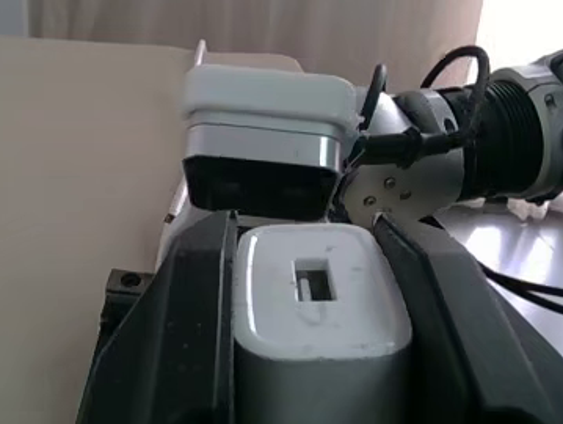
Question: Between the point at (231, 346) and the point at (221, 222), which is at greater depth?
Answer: The point at (221, 222).

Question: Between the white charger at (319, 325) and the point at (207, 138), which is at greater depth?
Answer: The point at (207, 138).

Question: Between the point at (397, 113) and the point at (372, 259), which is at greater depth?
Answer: The point at (397, 113).

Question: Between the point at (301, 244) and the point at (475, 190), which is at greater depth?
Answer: The point at (475, 190).

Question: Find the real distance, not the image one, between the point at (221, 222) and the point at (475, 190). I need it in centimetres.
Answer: 22.7 centimeters.

